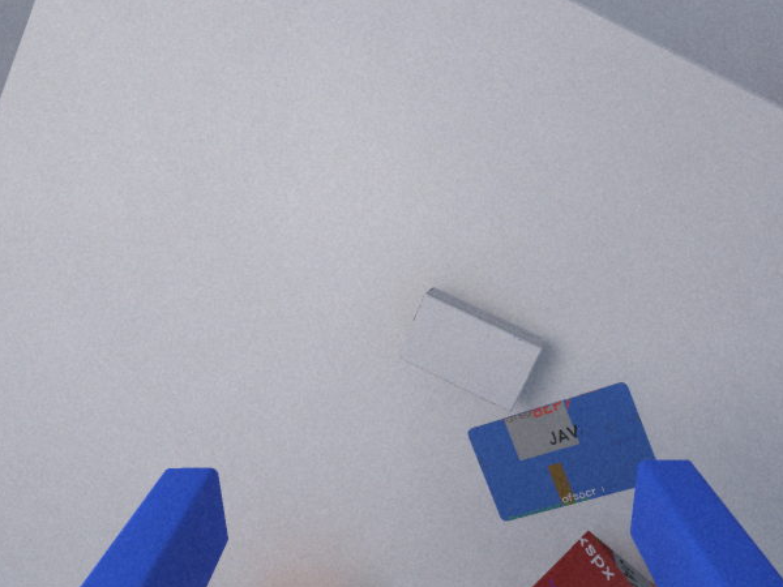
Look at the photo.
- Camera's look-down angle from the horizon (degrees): 73
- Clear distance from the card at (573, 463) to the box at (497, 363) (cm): 1
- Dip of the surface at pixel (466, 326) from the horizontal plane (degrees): 0
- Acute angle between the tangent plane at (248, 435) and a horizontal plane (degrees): 0
